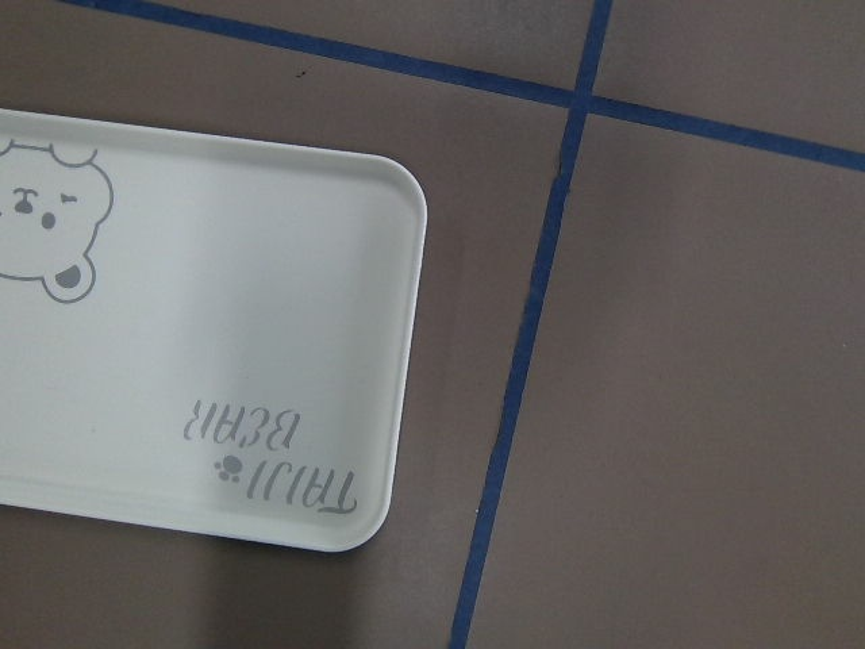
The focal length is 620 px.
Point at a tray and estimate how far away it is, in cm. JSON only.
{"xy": [208, 291], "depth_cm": 36.2}
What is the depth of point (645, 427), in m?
0.358
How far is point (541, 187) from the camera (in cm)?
35.7
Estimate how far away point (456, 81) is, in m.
0.358
